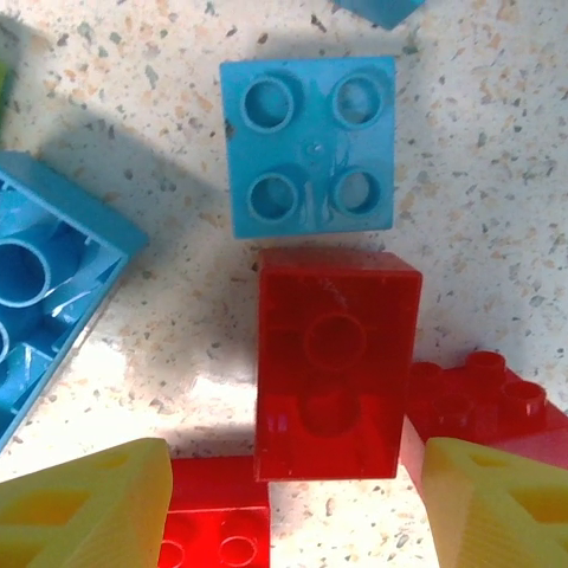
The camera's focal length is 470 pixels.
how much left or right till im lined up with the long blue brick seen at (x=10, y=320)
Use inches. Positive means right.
-2.2
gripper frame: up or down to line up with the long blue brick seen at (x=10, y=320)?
up
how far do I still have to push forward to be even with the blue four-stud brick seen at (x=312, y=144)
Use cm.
2.0
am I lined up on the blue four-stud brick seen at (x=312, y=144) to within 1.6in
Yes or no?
No
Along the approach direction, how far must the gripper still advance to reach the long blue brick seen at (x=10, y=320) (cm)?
0.9
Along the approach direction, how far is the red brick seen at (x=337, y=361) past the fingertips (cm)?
1.2
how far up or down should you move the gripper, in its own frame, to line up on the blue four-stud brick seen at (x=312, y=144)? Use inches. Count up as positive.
2.3
